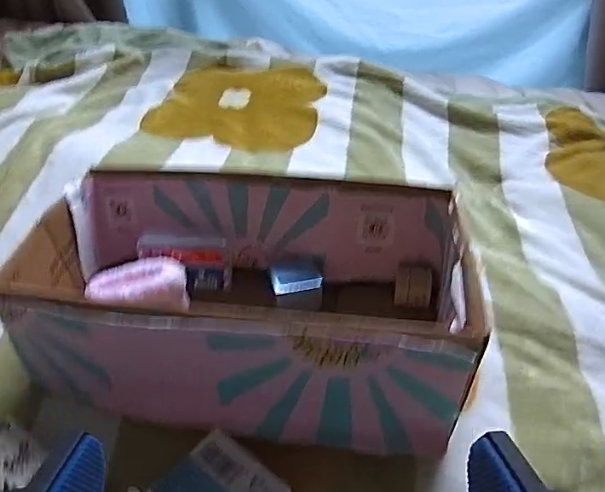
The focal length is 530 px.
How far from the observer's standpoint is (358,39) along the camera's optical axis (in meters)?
1.118

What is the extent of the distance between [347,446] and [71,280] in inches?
10.22

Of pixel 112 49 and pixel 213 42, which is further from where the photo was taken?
pixel 213 42

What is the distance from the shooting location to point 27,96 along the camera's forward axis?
658mm

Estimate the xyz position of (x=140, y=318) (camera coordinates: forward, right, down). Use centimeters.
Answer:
(28.6, -9.2, 4.0)

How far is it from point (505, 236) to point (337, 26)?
0.759 meters

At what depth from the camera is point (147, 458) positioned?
0.327 meters

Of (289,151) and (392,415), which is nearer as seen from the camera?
(392,415)

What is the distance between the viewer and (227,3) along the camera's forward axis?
3.670 feet

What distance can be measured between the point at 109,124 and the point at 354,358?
54.6cm

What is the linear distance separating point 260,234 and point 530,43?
90.9 centimetres

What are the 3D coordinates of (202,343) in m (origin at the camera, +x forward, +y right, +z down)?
(0.291, -0.057, 0.055)

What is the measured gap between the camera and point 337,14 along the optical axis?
1093 mm

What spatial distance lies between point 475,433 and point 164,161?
1.461 ft

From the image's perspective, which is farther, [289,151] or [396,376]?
[289,151]

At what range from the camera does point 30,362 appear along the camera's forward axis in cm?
34.0

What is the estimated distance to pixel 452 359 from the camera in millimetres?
274

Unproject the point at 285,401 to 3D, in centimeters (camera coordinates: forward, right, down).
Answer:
(31.0, -1.0, 9.4)

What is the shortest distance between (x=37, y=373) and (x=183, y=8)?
1033 mm

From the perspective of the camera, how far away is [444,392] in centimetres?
29.0

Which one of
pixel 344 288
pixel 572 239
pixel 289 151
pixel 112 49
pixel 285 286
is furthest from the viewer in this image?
pixel 112 49

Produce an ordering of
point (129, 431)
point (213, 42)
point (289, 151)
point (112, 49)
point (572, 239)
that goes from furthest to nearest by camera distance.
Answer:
point (213, 42), point (112, 49), point (289, 151), point (572, 239), point (129, 431)

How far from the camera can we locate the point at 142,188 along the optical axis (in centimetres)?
44.3
